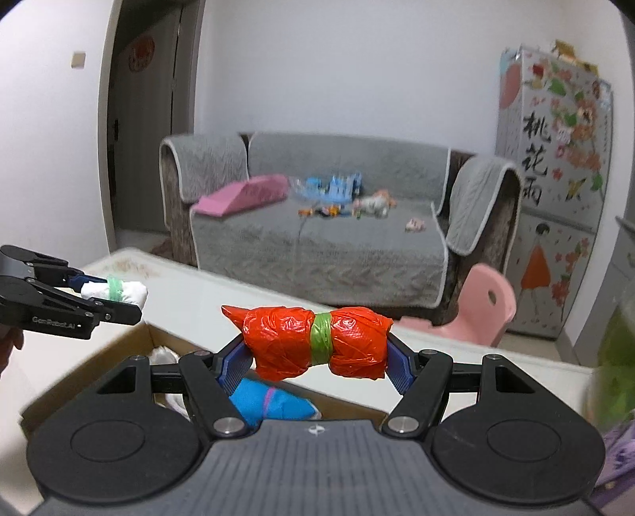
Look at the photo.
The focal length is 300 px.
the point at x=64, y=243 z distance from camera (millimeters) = 1091
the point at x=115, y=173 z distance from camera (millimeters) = 2005
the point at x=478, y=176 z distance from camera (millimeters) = 840
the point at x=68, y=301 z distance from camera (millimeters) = 147
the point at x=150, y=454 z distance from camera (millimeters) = 41
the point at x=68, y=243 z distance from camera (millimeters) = 1115
